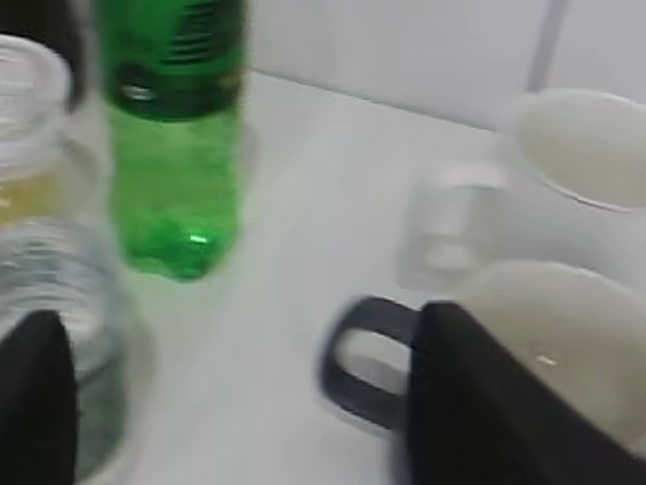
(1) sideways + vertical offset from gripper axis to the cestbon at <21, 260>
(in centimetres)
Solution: 5.7 centimetres to the left, 4.3 centimetres down
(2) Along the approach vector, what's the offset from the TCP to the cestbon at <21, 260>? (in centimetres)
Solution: 11.2 centimetres
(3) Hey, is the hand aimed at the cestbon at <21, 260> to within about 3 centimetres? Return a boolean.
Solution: false
